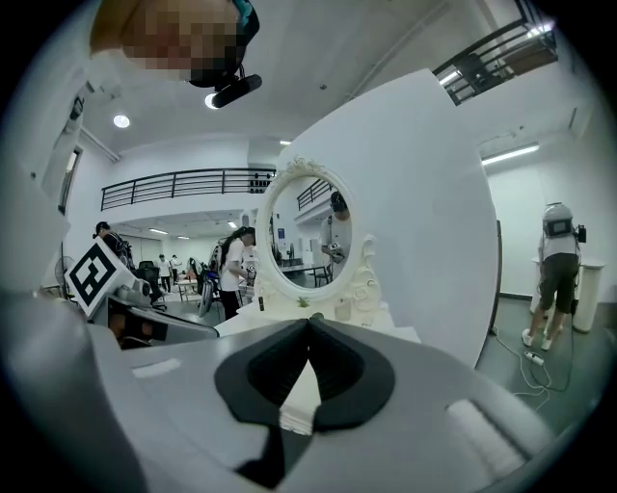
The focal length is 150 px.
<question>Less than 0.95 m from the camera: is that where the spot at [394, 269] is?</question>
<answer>Yes.</answer>
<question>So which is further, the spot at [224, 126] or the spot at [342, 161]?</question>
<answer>spot at [224, 126]</answer>
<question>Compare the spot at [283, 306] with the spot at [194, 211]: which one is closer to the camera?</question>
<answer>spot at [283, 306]</answer>
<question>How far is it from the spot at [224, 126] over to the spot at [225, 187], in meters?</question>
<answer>2.24</answer>
